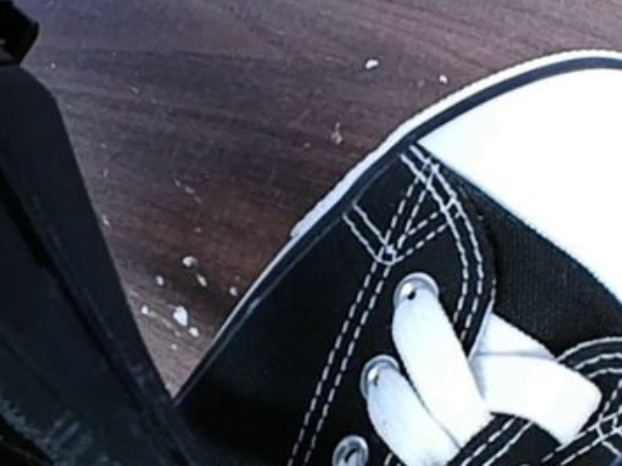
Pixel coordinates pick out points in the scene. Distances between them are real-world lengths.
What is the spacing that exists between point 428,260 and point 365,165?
3.1 cm

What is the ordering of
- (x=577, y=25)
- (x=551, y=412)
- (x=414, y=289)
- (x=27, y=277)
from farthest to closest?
(x=577, y=25)
(x=414, y=289)
(x=551, y=412)
(x=27, y=277)

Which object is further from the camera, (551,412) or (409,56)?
(409,56)

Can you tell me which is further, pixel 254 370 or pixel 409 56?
pixel 409 56

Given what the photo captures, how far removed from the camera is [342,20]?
17.6 centimetres

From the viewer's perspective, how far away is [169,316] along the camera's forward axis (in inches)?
6.31

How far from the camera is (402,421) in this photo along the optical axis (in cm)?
9.7

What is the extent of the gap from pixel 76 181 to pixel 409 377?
0.064 meters

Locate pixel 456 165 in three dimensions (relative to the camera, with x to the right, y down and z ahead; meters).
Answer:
(0.029, -0.014, 0.117)

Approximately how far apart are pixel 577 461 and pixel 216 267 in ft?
0.344

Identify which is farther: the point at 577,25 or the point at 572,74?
the point at 577,25

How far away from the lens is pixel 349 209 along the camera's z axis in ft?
0.418

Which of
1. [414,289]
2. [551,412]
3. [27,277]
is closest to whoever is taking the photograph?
[27,277]

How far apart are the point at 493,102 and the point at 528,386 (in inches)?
2.39

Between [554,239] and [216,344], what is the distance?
0.074 meters

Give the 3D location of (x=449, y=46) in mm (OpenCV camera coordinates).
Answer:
(41, -54, 166)

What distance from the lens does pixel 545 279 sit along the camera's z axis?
0.101 meters

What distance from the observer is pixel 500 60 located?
0.529 feet

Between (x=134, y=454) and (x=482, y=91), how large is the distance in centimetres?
10.1

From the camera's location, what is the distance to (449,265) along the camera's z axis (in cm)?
10.9

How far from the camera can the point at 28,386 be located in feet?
0.194

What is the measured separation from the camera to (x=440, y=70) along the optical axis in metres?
0.164

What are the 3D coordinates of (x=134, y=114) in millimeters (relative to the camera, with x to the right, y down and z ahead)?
(-56, -39, 183)
